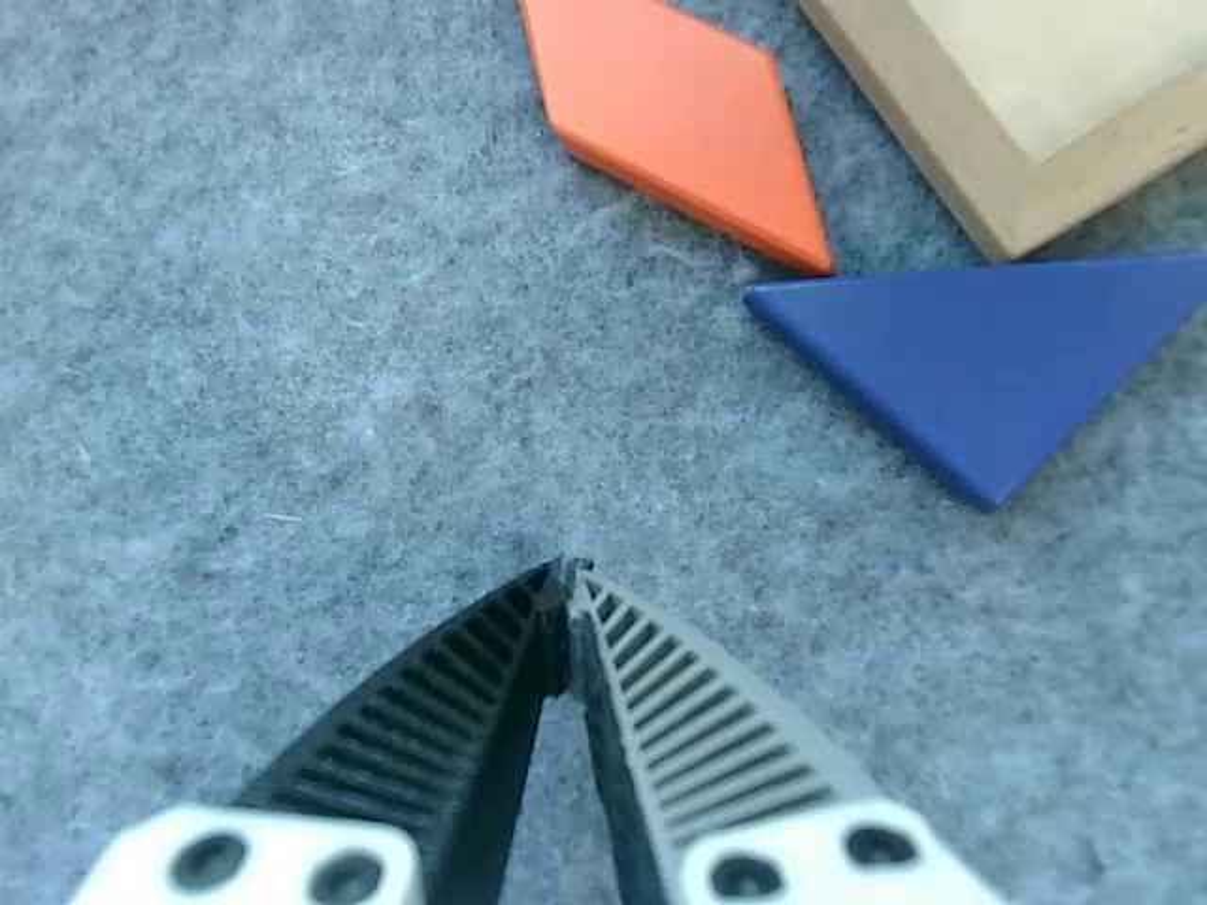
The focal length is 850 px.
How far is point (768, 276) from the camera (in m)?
0.135
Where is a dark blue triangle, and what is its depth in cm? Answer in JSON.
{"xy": [998, 359], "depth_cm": 12.0}
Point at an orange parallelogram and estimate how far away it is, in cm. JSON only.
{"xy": [668, 114], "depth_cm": 13.0}
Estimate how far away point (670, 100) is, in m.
0.130
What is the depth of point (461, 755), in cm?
8.9
